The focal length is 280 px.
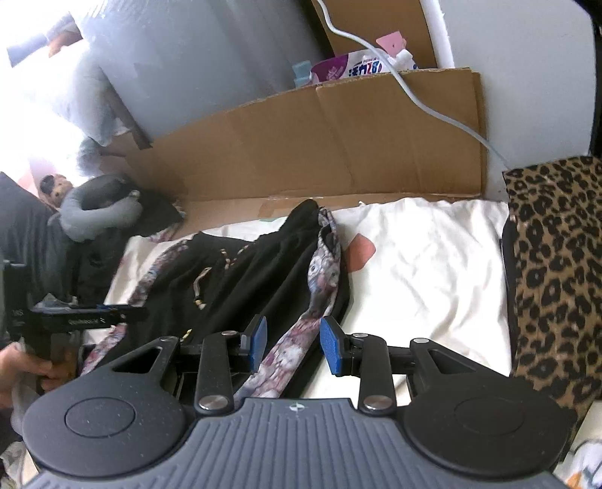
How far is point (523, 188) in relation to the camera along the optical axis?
0.25 meters

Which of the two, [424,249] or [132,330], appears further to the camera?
[132,330]

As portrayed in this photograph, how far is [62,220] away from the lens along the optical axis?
1.910 feet

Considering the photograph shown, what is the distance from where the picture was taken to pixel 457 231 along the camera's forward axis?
13.04 inches

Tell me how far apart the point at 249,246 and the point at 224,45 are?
0.39 m

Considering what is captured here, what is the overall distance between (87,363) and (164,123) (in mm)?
596

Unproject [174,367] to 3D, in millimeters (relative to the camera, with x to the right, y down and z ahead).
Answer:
(-37, 34, 73)

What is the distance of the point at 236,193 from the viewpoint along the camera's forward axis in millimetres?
665

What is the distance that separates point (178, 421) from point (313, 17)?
0.78 metres

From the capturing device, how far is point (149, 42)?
0.41 metres

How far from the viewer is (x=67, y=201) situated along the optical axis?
619 millimetres

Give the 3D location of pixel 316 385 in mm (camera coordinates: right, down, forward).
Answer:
(23, 152, 300)

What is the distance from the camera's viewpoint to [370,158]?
0.42 meters

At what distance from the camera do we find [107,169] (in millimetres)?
721

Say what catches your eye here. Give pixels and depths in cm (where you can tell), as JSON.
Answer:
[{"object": "spotted cloth", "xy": [553, 271]}, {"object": "grey pillow", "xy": [94, 214], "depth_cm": 59.7}]

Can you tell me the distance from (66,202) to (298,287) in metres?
0.75

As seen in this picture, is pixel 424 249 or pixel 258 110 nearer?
pixel 424 249
